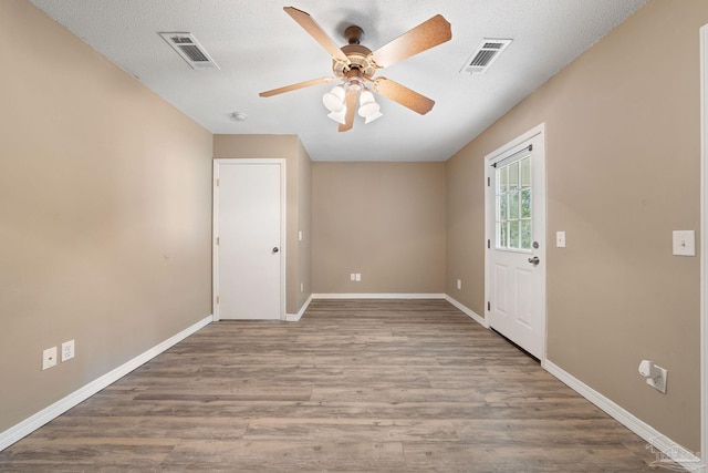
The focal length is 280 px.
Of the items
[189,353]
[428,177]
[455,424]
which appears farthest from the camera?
[428,177]

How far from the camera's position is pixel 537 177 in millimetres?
2488

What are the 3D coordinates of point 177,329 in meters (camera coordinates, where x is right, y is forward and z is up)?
(-1.86, 2.92, -0.98)

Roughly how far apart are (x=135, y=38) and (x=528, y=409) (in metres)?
3.58

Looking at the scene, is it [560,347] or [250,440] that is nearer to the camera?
[250,440]

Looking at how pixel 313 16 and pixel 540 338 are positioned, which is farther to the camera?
pixel 540 338

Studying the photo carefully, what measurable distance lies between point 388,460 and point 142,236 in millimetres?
2549

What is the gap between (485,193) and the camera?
347 cm

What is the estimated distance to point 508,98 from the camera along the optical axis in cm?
262

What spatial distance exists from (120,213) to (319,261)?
3.08m

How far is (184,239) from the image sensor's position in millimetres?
3023

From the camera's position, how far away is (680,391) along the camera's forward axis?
1.37 metres

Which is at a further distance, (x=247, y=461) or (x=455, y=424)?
(x=455, y=424)

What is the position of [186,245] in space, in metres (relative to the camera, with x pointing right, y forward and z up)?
(-1.85, 3.06, -0.10)

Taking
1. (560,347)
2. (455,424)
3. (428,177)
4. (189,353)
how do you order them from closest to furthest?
(455,424) → (560,347) → (189,353) → (428,177)

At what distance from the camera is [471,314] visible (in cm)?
382

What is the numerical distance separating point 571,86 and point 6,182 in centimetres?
364

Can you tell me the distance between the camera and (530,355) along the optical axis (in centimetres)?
258

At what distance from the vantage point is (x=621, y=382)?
1.68 metres

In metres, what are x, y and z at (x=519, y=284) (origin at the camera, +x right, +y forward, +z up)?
(1.66, 2.78, -0.48)

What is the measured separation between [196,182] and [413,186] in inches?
134

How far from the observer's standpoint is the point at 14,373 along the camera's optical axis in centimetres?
151

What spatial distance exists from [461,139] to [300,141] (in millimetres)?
2217
